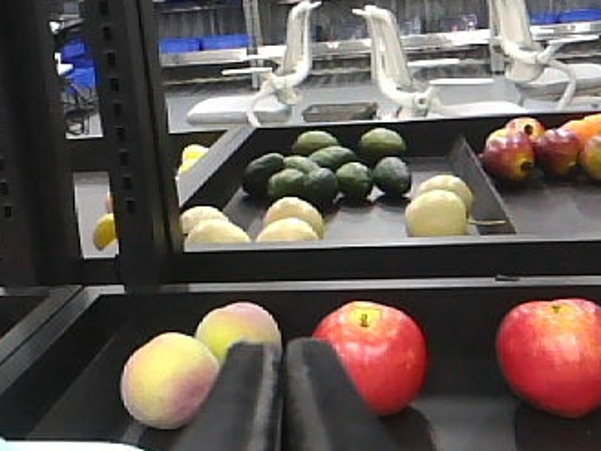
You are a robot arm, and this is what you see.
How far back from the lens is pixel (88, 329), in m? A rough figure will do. It's about 0.85 metres away.
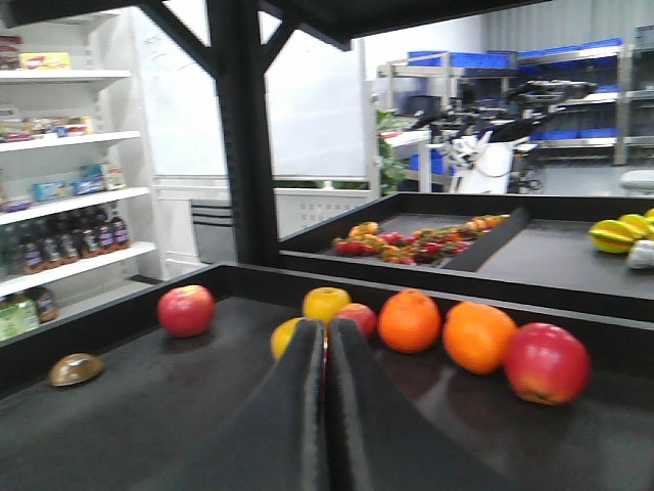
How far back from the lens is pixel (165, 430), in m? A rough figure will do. It's about 0.64 metres away.
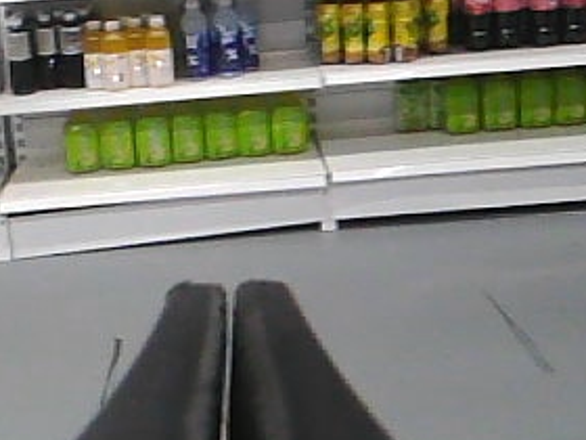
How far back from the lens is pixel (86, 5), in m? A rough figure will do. It's about 2.89 metres away.
